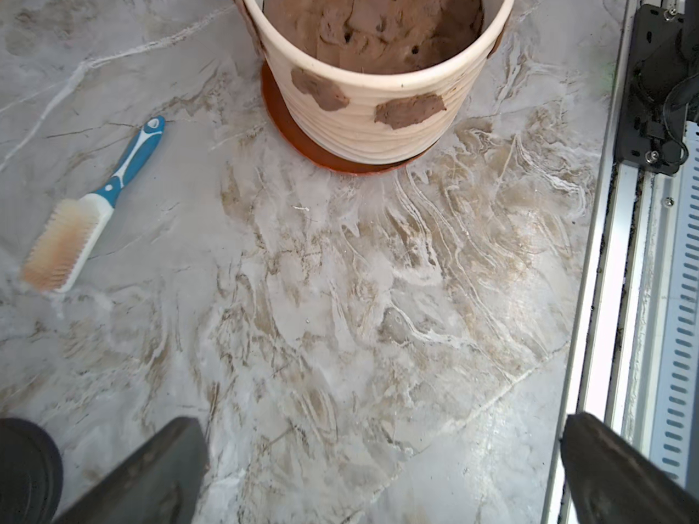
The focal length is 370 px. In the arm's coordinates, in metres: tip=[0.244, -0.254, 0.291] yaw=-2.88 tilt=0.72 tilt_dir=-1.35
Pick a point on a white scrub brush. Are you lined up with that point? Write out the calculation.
White scrub brush: pixel (92, 219)
Where the gripper would land, going straight down: (372, 355)
Error right in the picture ≈ -0.273 m
Error up in the picture ≈ 0.120 m
Picture right, in the arm's axes = (cos(yaw), sin(yaw)) = (cos(-2.88), sin(-2.88)) = (-0.966, -0.259)
Picture up, in the arm's axes = (-sin(yaw), cos(yaw)) = (0.259, -0.966)
Move = error right · picture right + error up · picture up = -0.273 · (-0.966, -0.259) + 0.120 · (0.259, -0.966) = (0.295, -0.045) m
New position = tip + move = (0.244, -0.254) + (0.295, -0.045) = (0.539, -0.299) m
Length of the move = √(0.295² + (-0.045)²) = 0.298 m
Lined up (within 0.02 m)? 0.298 ≥ 0.02, so no
